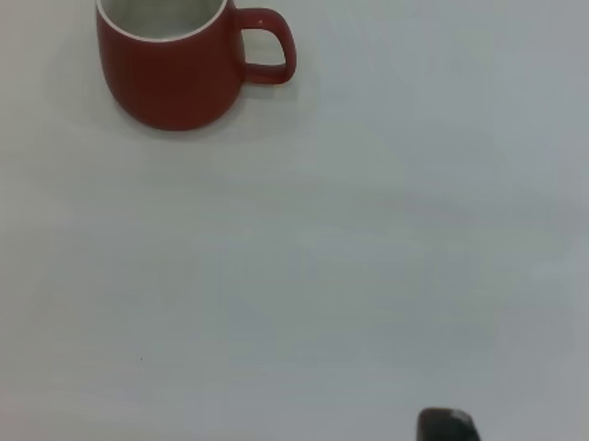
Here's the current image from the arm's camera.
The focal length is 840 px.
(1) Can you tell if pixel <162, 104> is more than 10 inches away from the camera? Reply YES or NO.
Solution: YES
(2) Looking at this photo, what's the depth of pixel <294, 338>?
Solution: It's about 19.4 inches away.
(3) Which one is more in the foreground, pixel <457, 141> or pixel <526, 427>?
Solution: Pixel <526, 427> sits closer.
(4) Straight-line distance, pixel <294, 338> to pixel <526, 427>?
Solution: I'd say 5.5 inches.
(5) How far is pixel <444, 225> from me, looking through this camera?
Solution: About 21.0 inches from the camera.
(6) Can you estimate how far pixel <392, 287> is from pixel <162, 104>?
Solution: About 7.4 inches apart.
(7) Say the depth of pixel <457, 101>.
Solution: Estimated at 22.9 inches.
